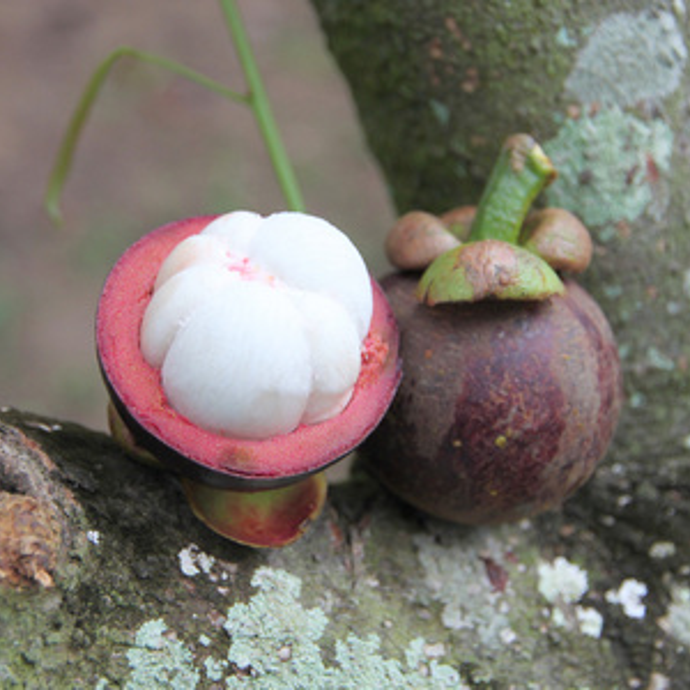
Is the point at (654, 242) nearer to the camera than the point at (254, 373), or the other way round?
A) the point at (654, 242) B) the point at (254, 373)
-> B
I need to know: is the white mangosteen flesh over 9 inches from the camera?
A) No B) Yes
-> B
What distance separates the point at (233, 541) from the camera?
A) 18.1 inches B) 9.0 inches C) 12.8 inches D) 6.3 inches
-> C
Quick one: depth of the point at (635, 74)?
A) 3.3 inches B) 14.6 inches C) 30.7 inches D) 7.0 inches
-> B
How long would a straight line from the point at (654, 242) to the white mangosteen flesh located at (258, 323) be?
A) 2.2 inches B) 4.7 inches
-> B
